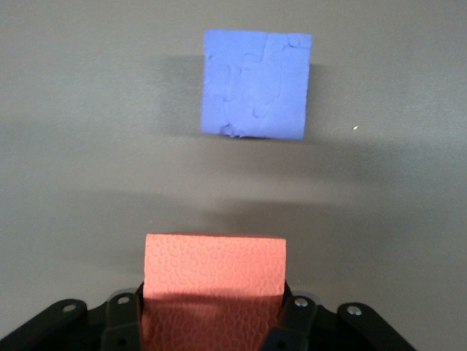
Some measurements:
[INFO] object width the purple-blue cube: 5.9 cm
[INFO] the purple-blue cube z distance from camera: 16.2 cm
